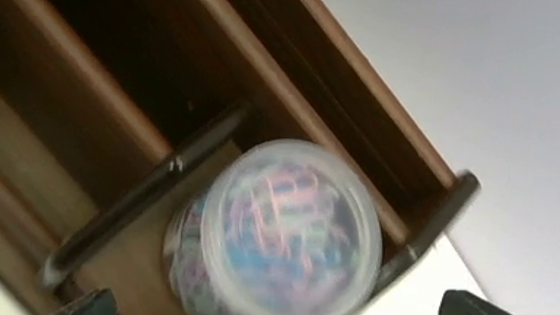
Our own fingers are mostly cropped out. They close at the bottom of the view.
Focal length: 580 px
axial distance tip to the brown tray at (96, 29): 13.2 centimeters
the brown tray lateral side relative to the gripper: Left
